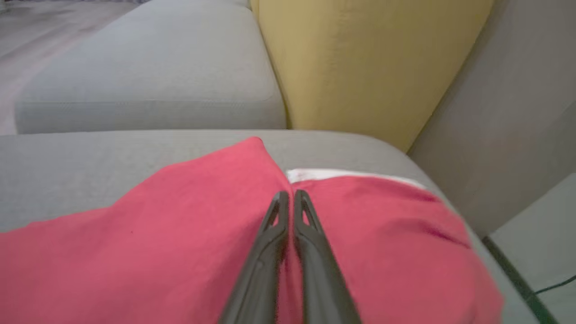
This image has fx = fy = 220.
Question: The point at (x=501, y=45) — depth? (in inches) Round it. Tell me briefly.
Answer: 15 inches, roughly.

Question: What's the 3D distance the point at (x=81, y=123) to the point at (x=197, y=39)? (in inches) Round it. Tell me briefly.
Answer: Straight line: 16 inches.

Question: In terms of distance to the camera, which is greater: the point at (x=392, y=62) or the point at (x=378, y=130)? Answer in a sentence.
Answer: I think the point at (x=378, y=130).

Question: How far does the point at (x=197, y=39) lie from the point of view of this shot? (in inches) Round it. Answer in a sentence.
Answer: The depth is 25 inches.

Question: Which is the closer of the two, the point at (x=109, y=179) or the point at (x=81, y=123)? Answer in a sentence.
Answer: That's the point at (x=109, y=179).

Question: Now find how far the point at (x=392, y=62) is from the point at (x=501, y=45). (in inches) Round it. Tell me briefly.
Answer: About 8 inches, straight-line.

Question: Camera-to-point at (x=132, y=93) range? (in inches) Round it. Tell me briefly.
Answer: About 17 inches from the camera.

